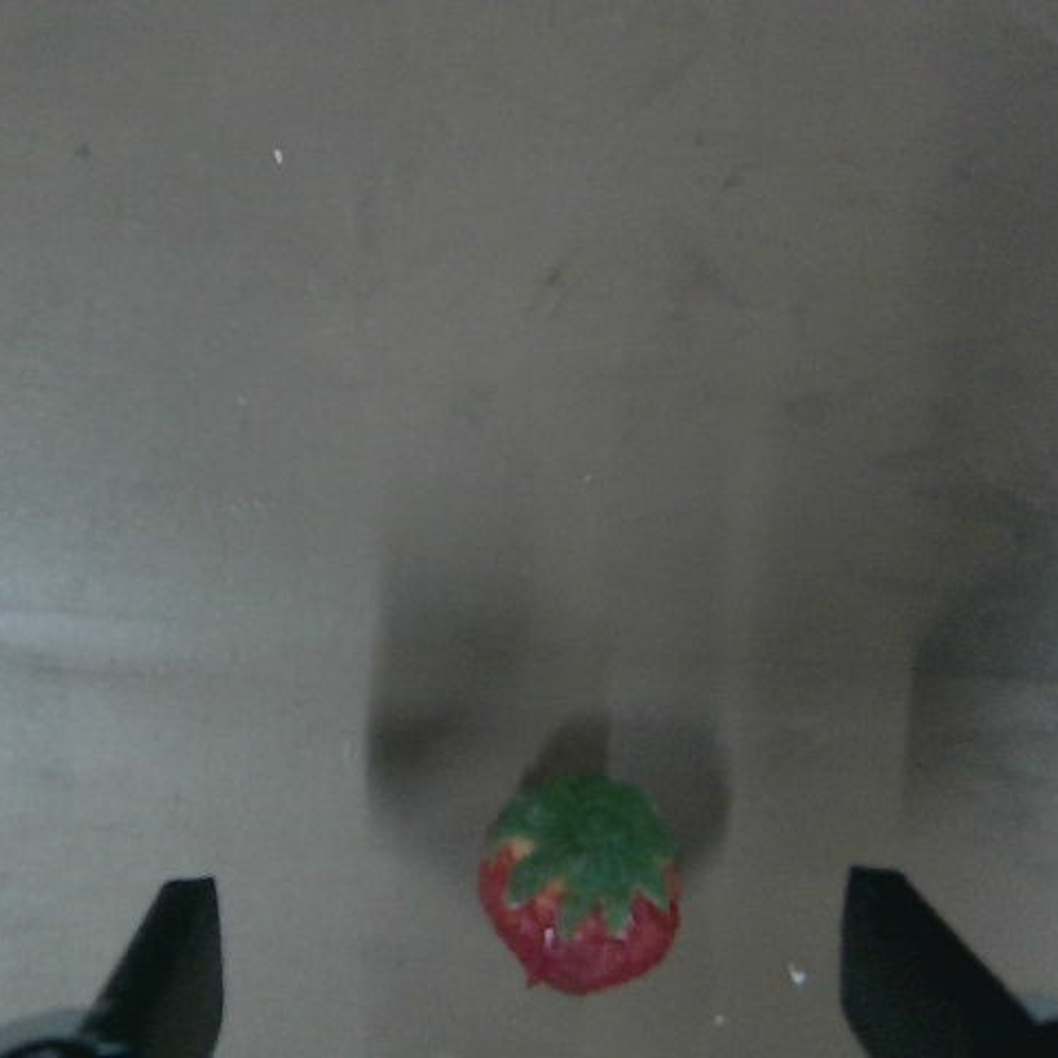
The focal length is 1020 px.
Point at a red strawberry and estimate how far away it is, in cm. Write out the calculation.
Position in the image: (580, 882)
Opposite edges: (494, 926), (668, 840)
Span in pixels = sqrt((668 - 494)^2 + (926 - 840)^2) = 194 px
Actual span: about 2.9 cm
Distance from the camera = focal length * actual span / span in pixels = 1020 * 2.9 / 194 = 15.2 cm
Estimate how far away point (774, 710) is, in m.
0.170
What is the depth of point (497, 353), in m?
0.161
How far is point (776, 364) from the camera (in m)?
0.162
